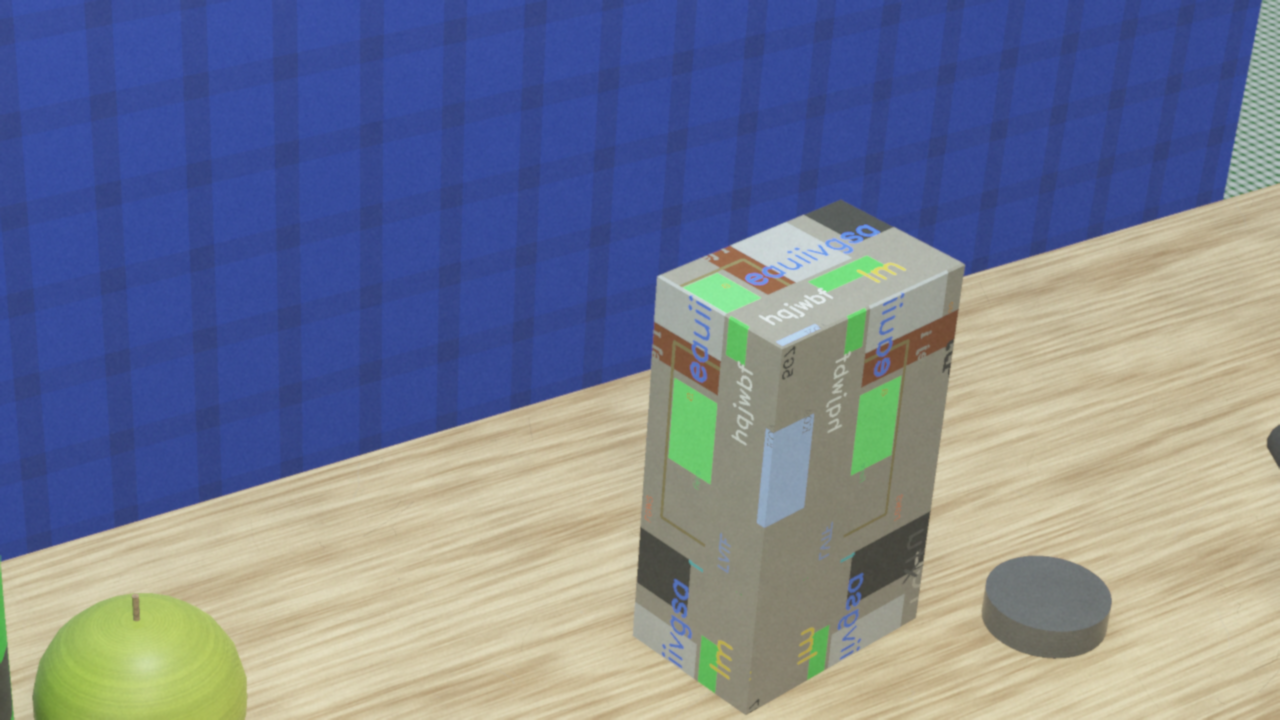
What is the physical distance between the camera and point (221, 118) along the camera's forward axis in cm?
132.6

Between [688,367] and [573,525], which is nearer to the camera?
[688,367]

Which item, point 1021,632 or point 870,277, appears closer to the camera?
point 870,277

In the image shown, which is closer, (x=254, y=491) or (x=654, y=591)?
(x=654, y=591)

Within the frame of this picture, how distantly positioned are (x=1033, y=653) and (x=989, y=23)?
0.645m

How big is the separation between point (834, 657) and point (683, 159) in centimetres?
54.2

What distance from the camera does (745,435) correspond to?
942mm

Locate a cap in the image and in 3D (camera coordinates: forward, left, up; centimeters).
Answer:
(1046,606), at (104.5, -16.0, -9.7)

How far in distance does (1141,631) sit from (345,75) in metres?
0.525

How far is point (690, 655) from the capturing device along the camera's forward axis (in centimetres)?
101.1

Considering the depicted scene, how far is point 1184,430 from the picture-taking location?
46.67 inches

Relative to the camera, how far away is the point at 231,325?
1.391 meters

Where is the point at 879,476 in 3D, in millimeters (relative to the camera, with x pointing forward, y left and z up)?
(991, -89, -43)

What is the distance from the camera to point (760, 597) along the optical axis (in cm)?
96.9

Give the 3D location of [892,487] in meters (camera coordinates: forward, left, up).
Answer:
(1.000, -0.095, -0.048)

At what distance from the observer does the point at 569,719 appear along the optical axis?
99.1 centimetres

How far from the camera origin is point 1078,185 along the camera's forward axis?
171.4 centimetres

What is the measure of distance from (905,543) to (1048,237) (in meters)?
0.732
